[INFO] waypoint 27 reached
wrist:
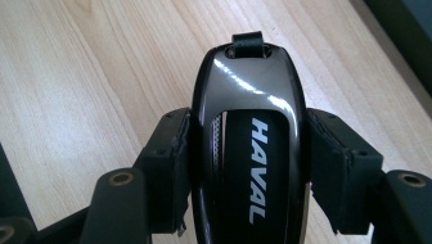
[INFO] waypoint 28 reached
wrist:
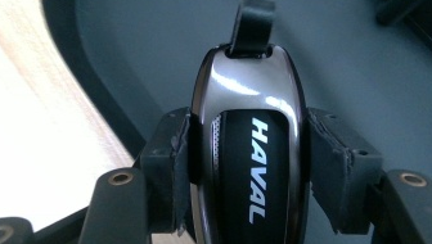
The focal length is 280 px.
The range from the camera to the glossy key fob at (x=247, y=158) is 8 cm.
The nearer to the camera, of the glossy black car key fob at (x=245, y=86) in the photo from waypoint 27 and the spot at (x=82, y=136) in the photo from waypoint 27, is the glossy black car key fob at (x=245, y=86) in the photo from waypoint 27.
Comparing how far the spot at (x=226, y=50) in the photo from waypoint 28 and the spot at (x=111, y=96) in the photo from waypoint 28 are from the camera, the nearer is the spot at (x=226, y=50) in the photo from waypoint 28.
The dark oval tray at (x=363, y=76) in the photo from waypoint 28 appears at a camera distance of 14 cm.
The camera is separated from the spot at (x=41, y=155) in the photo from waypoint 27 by 20 cm.
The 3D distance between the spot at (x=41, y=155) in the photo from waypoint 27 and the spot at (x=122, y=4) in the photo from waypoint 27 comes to 12 cm.
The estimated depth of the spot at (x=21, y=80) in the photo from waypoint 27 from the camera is 20 cm.
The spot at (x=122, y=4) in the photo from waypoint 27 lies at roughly 20 cm from the camera.
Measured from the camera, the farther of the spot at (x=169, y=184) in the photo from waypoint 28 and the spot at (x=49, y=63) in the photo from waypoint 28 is the spot at (x=49, y=63) in the photo from waypoint 28.
